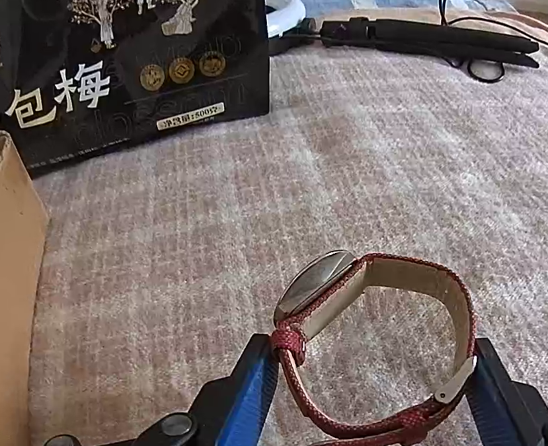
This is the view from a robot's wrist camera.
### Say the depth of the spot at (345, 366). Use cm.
~15.5 cm.

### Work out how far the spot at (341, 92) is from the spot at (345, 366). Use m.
~0.213 m.

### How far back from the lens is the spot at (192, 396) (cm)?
~15.2 cm.

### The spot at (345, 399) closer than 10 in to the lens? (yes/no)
Yes.

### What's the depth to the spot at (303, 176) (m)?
~0.235 m.

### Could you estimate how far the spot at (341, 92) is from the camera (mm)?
~300 mm.

